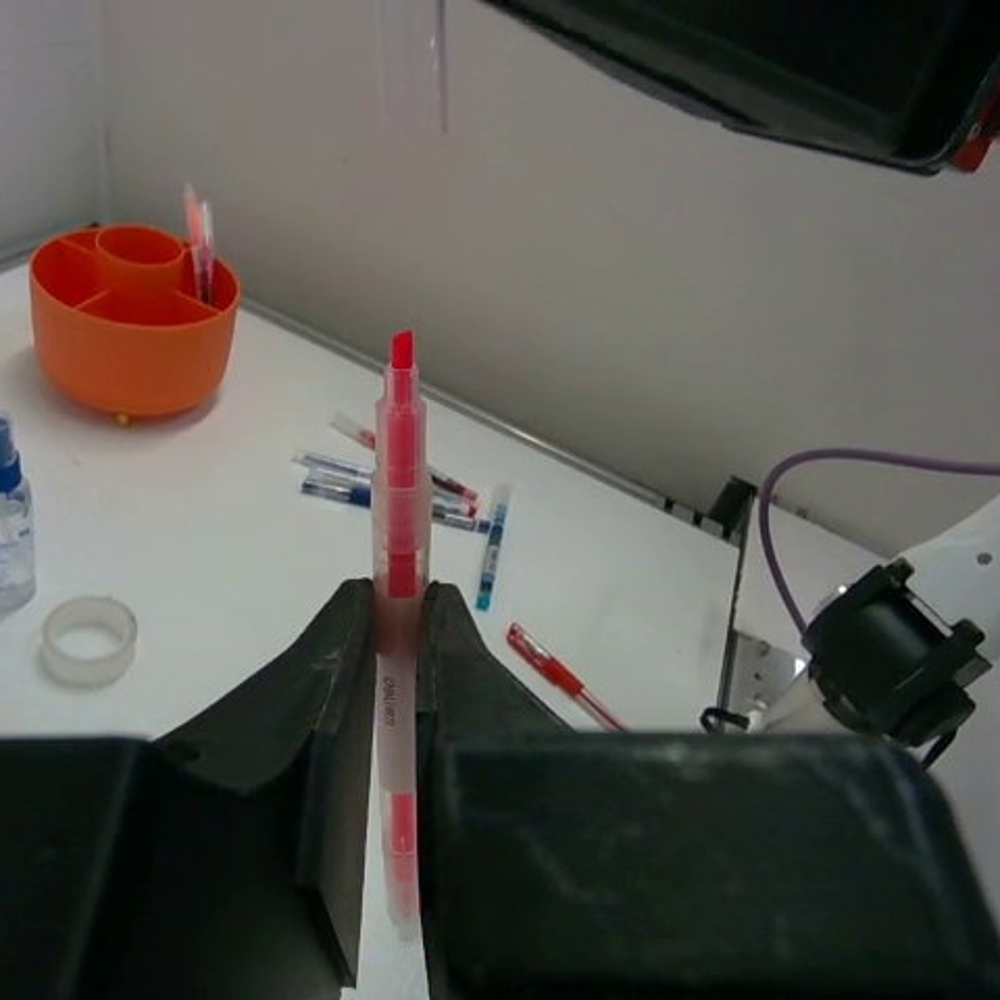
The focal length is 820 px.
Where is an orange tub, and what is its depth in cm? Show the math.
Pixel: (128, 342)
Edge pixels: (34, 321), (234, 321)
Apparent size = 234 − 34 = 200 px
Real size ≈ 13.8 cm
Depth = focal length × real size / apparent size = 820 × 13.8 / 200 = 56.6 cm
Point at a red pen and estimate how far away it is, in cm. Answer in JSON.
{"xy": [555, 671], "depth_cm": 54.7}
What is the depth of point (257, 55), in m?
0.740
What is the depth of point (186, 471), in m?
0.598
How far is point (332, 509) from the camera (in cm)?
61.2
